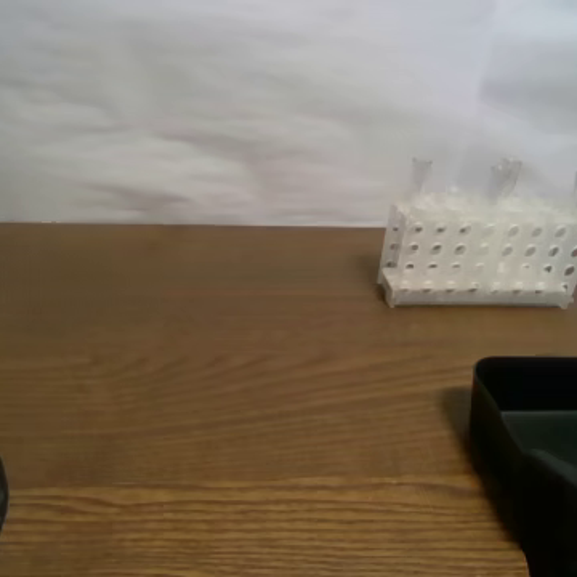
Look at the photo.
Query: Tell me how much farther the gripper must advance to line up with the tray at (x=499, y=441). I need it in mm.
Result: 164 mm.
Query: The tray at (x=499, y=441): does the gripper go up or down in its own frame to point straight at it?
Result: Down.
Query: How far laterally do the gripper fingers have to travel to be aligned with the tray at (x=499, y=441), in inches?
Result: 5.4 in to the right.
